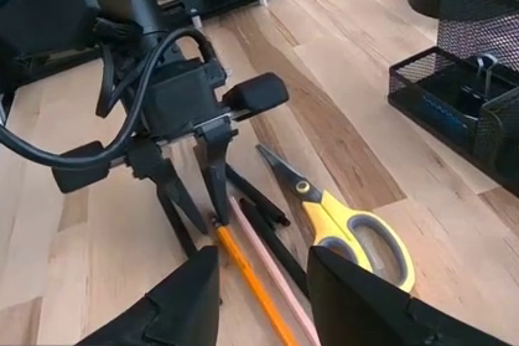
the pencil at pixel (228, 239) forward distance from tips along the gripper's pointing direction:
18.9 cm
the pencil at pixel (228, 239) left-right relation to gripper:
Left
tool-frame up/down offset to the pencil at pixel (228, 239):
Down 9.1 cm
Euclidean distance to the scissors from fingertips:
19.8 cm
